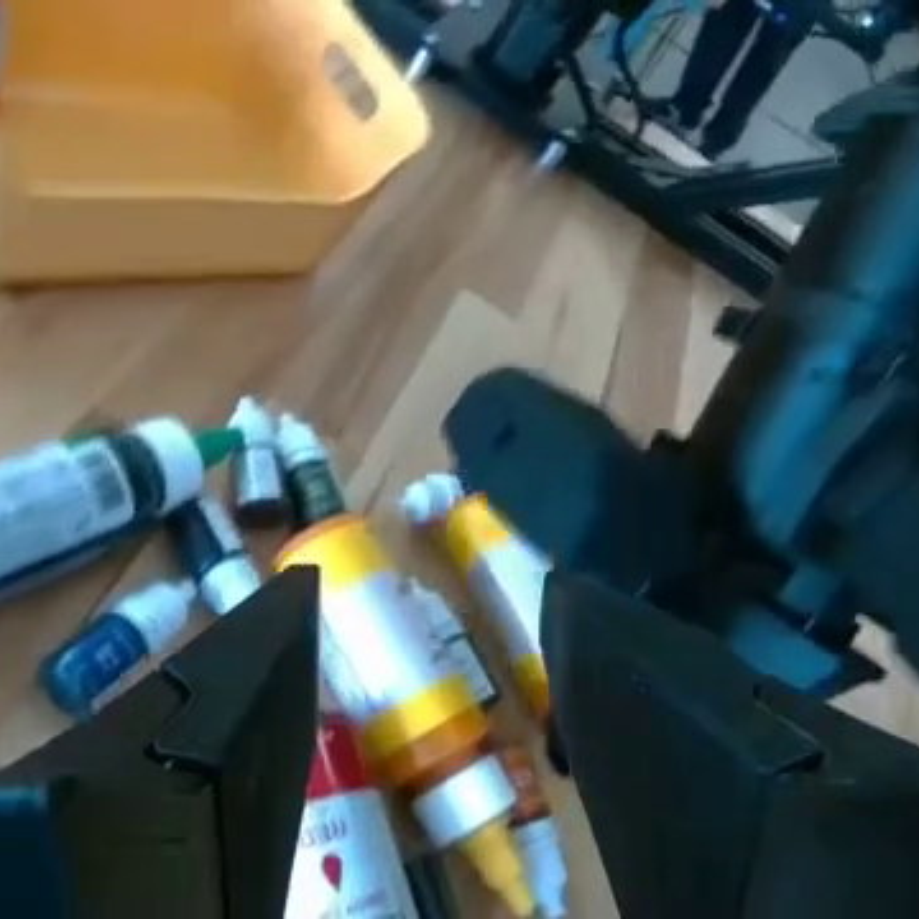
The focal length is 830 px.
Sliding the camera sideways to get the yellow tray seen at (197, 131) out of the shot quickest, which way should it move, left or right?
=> right
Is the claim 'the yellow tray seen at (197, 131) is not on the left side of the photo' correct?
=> no
